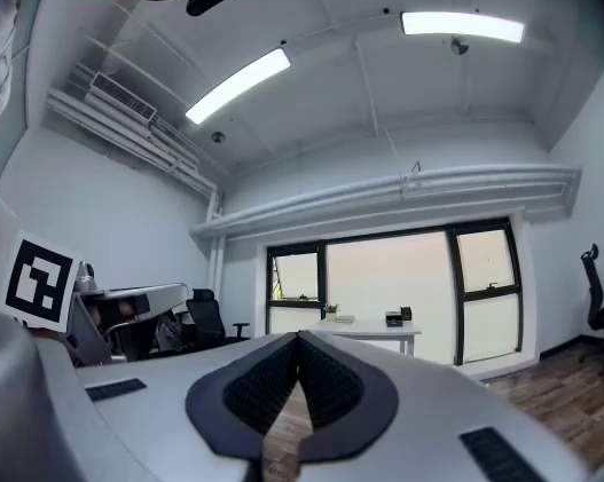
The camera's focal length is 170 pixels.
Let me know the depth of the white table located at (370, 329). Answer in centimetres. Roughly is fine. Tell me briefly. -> Looking through the camera, the white table located at (370, 329) is about 124 cm away.
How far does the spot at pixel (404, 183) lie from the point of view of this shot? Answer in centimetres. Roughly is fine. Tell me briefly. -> The range from the camera to the spot at pixel (404, 183) is 141 cm.
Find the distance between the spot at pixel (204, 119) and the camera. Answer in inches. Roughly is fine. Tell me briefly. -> The z-distance from the camera to the spot at pixel (204, 119) is 59 in.
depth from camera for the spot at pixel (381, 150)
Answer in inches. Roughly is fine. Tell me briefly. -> The distance between the lens and the spot at pixel (381, 150) is 78 in.
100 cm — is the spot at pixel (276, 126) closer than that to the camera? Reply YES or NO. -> NO
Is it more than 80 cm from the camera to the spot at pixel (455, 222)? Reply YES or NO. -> YES
